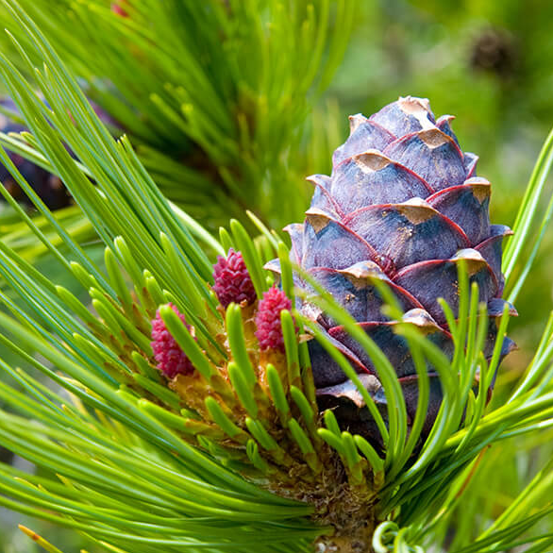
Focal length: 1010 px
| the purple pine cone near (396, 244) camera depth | 201 millimeters. |
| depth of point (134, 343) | 203 millimeters. |
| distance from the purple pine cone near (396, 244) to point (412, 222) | 5 millimeters. |
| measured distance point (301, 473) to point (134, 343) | 43 millimeters. |
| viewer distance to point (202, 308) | 203 millimeters. |
